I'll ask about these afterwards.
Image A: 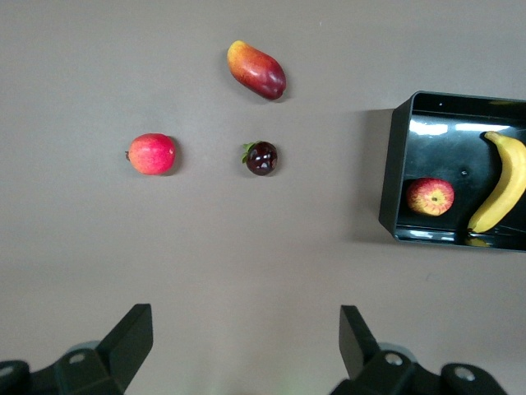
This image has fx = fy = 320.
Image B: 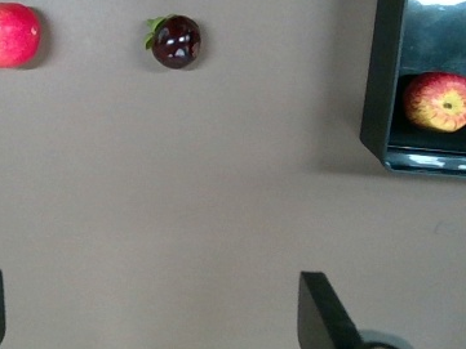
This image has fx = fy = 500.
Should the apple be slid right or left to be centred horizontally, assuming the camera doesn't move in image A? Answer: left
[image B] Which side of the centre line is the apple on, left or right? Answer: right
